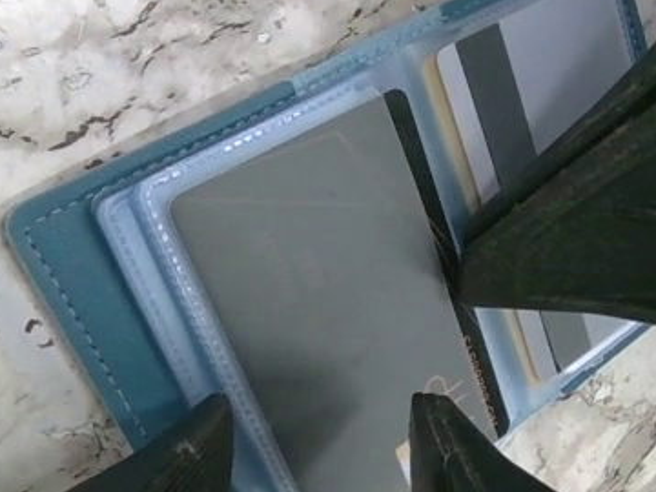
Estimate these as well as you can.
What's the range from the camera to the grey credit card at (317, 305)? No need to be exact. Answer in a sentence. Answer: It's 6 inches away.
What's the depth of the surface at (188, 299) in this frame? No need to be exact. Tell me briefly. Answer: Roughly 6 inches.
Range to the surface at (374, 121)? No need to be exact. Tell me briefly. Answer: 6 inches from the camera.
How distant is the grey credit card at (317, 305) from the surface at (82, 469)? No need to be exact. Answer in a sentence. Answer: I'd say 2 inches.
Measure the surface at (369, 471) to the surface at (250, 39), straight line. No need to be exact. Tell me briefly. Answer: Straight line: 4 inches.
is the surface at (241, 208) behind the surface at (403, 487) depth-wise Answer: No.
Would you say the surface at (82, 469) or the surface at (369, 471) is farther from the camera? Answer in a sentence. Answer: I'd go with the surface at (369, 471).
